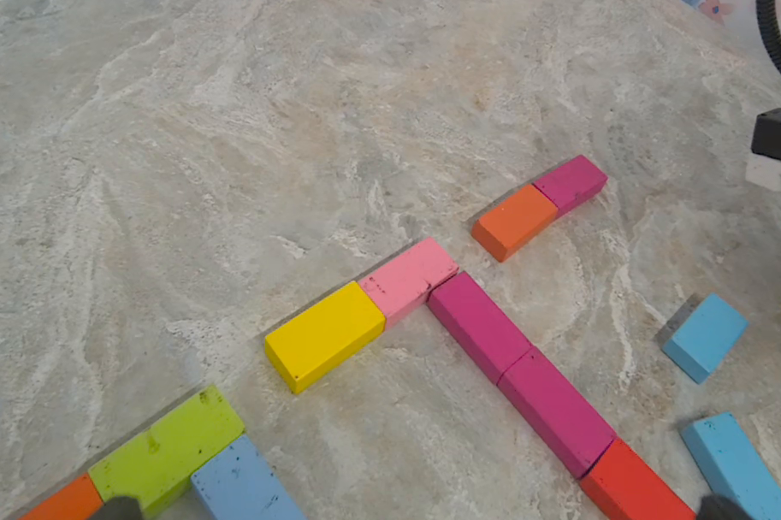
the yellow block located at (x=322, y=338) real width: 33 mm
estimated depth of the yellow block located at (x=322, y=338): 309 mm
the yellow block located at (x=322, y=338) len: 62 mm
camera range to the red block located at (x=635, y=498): 284 mm
